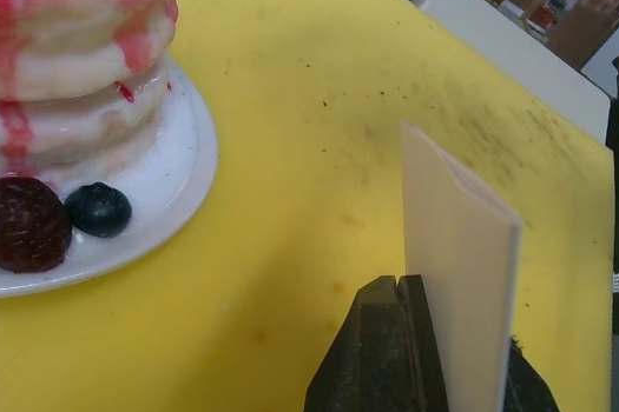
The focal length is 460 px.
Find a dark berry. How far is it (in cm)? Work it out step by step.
Position in the image: (100, 211)
Edges: (87, 232), (109, 187)
Apparent span = √((109 - 87)² + (232 - 187)²) = 50 px
Actual span ≈ 1.2 cm
Depth = focal length · actual span / apparent span = 460 · 1.2 / 50 = 11.0 cm
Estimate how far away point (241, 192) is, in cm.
15.7
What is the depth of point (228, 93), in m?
0.185
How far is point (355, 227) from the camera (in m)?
0.173
